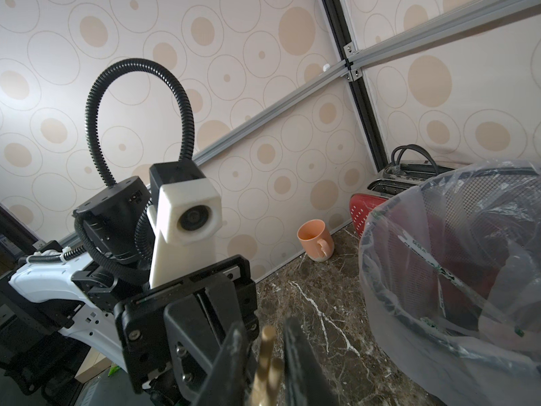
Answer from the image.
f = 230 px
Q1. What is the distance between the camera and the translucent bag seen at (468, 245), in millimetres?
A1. 343 millimetres

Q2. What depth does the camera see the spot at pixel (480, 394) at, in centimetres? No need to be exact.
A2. 18 centimetres

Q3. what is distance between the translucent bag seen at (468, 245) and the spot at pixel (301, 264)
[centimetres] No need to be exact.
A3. 45 centimetres

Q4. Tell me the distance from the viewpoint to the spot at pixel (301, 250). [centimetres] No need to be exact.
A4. 84 centimetres

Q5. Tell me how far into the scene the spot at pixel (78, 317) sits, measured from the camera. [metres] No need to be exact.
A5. 0.39 metres

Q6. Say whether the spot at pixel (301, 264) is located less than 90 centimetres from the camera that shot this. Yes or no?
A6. Yes

